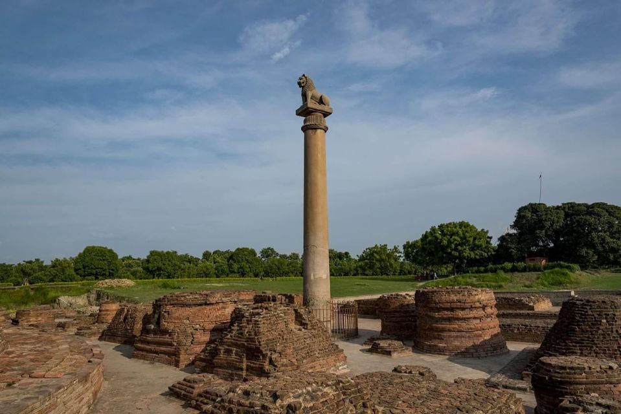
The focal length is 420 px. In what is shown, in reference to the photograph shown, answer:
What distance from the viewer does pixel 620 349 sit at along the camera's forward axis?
8398 millimetres

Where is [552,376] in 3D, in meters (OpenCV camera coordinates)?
(3.99, 2.80, 6.94)

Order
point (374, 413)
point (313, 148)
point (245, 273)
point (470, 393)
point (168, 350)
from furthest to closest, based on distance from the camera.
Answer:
point (245, 273)
point (313, 148)
point (168, 350)
point (470, 393)
point (374, 413)

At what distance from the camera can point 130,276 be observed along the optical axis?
52.1m

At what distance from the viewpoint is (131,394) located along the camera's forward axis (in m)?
8.31

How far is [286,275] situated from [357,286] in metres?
30.6

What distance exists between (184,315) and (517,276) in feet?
96.2

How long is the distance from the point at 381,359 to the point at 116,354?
7789 mm

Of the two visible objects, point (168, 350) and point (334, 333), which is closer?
point (168, 350)

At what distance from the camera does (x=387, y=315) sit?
47.3 feet

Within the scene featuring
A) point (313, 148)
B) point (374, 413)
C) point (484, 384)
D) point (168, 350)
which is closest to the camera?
point (374, 413)

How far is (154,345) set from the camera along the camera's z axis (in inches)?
445

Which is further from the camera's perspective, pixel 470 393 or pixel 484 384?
pixel 484 384

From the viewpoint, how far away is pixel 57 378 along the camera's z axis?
20.9 ft

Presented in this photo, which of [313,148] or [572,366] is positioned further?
[313,148]

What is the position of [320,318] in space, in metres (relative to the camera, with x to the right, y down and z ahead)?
(0.33, 3.59, 13.54)

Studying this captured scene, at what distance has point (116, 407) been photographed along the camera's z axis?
7473 millimetres

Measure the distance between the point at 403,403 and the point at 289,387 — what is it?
7.15 ft

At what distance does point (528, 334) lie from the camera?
1384cm

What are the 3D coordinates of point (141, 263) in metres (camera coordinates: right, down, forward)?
(-28.55, 9.57, 71.12)

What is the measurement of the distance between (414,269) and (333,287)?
1687 inches

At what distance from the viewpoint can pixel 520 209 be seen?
45.1 meters

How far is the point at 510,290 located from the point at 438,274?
108ft
